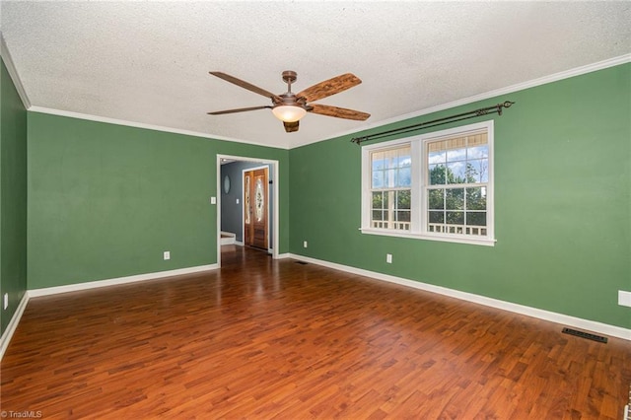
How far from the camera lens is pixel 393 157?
463 cm

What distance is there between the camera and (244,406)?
70.0 inches

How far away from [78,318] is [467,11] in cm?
449

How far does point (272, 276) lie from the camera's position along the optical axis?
194 inches

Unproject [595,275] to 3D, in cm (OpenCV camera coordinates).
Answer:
(268, 63, 282)

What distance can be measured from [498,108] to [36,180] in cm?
588

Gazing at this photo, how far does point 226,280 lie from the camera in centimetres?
471

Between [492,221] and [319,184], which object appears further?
[319,184]

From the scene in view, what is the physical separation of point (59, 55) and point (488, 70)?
3.95m

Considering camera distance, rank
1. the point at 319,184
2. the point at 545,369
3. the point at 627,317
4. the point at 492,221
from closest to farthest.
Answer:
the point at 545,369 → the point at 627,317 → the point at 492,221 → the point at 319,184

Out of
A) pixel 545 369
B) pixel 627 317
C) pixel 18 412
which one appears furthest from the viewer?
pixel 627 317

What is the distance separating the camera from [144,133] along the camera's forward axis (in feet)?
15.6

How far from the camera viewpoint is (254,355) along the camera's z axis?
237 centimetres

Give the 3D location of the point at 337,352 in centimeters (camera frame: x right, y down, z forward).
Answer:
(18, 117, 242)

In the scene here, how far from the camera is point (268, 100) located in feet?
11.8

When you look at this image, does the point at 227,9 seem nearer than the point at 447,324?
Yes

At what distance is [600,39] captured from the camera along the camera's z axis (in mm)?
2350

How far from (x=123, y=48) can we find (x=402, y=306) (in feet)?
12.4

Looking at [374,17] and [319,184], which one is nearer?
[374,17]

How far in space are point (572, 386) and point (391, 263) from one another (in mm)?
2669

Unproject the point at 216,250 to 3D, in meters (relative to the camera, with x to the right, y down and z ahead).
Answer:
(-1.87, 0.77, 5.55)

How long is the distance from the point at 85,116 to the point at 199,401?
4.35 metres

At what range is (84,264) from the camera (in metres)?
4.25
